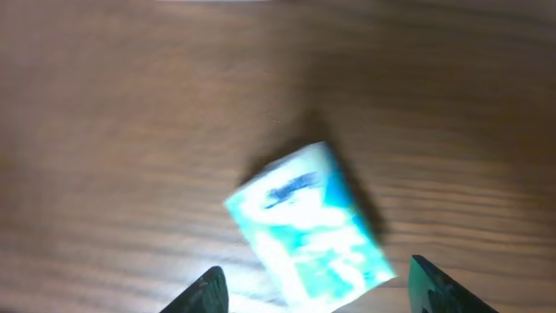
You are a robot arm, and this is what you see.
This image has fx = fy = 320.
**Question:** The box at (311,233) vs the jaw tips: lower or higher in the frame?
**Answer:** higher

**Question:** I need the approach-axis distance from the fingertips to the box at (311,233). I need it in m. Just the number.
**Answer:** 0.042

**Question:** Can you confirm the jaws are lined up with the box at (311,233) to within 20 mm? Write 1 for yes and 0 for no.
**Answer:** 1

